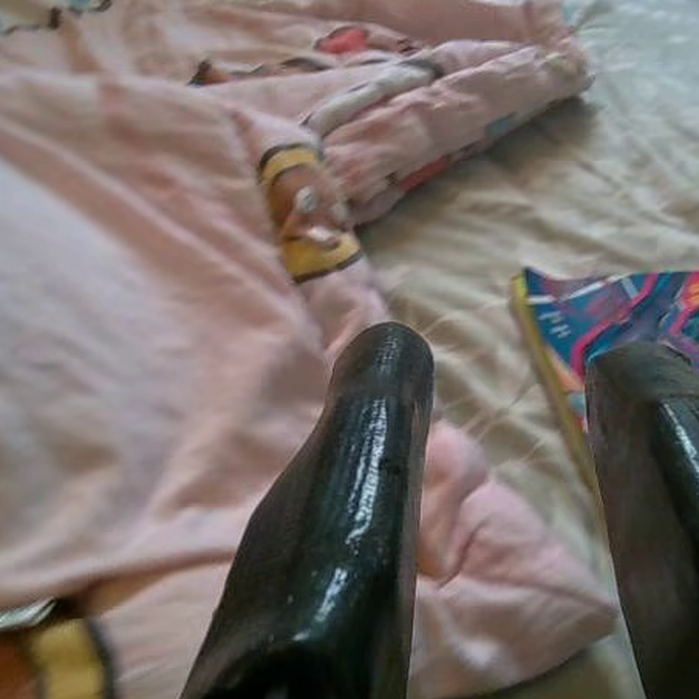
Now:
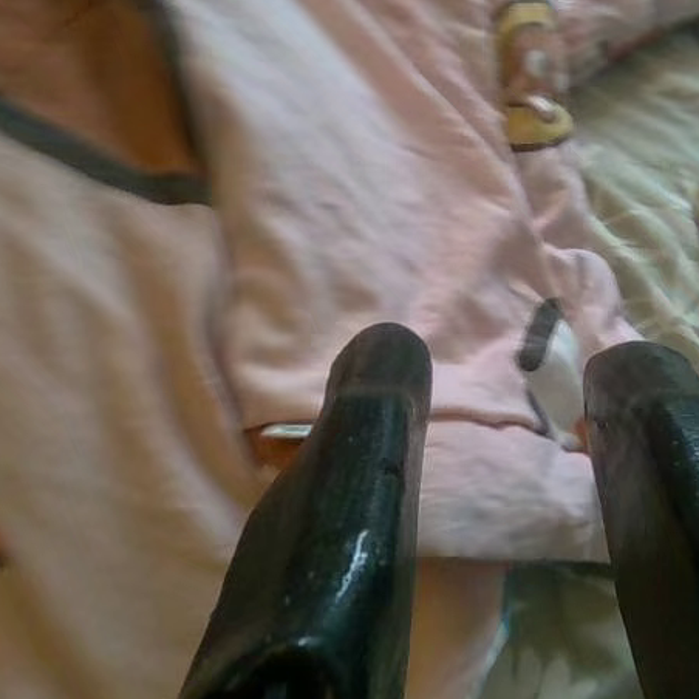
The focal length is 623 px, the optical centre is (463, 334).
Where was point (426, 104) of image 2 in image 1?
[186, 253]
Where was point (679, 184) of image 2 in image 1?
[492, 285]
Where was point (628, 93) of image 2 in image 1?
[431, 216]
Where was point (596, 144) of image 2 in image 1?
[403, 265]
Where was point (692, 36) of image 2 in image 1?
[487, 159]
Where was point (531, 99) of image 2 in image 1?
[306, 231]
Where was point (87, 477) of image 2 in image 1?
out of view
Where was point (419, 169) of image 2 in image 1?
[184, 315]
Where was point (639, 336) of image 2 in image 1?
[464, 435]
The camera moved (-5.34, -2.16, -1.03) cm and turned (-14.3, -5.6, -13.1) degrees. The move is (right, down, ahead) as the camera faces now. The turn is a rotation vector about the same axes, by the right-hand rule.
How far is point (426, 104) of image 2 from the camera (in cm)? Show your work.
Same point in image 1: (186, 253)
Lens distortion: small
With the camera's turn undone = (186, 253) rotated by (14.3, 5.6, 13.1) degrees = (282, 35)
Parallax in x = 282 - 426 = -144 px
Pixels from centre = 282 - 463 = -181 px
Depth = (focal length × move right - pixels from centre × move ahead) / parallax = (623 × (-5.34) - (-181) × (-1.03)) / (-144) = (-3326.82 - 186.43) / (-144) = -3513.25 / (-144) = 24.4 cm
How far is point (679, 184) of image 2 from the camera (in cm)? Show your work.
Same point in image 1: (492, 285)
Lens distortion: small
With the camera's turn undone = (492, 285) rotated by (14.3, 5.6, 13.1) degrees = (586, 138)
Parallax in x = 586 - 679 = -93 px
Pixels from centre = 586 - 463 = 123 px
Depth = (focal length × move right - pixels from centre × move ahead) / parallax = (623 × (-5.34) - 123 × (-1.03)) / (-93) = (-3326.82 - (-126.69)) / (-93) = -3200.13 / (-93) = 34.4 cm
